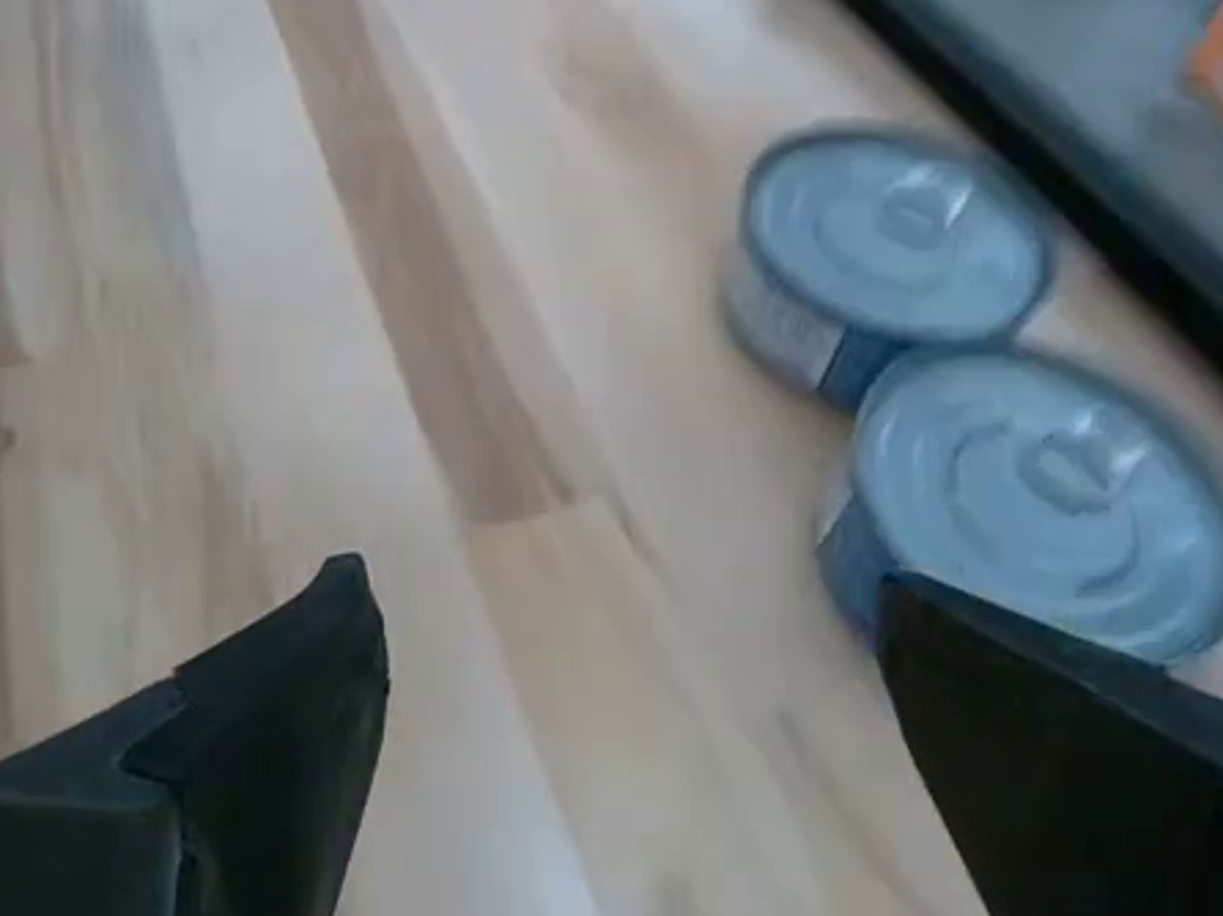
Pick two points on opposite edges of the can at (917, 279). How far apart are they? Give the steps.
Actual size ≈ 7.5 cm
Edge pixels: (741, 239), (1035, 307)
Size in pixels = √((1035 − 741)² + (307 − 239)²) = 302 px
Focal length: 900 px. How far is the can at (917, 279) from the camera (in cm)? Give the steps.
Distance from the camera = focal length × actual size ÷ size in pixels = 900 × 7.5 ÷ 302 = 22.4 cm
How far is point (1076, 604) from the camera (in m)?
0.172
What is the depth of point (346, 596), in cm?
9.4
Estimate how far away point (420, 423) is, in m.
0.228
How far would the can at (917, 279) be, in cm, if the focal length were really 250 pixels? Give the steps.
Distance from the camera = focal length × actual size ÷ size in pixels = 250 × 7.5 ÷ 302 = 6.2 cm
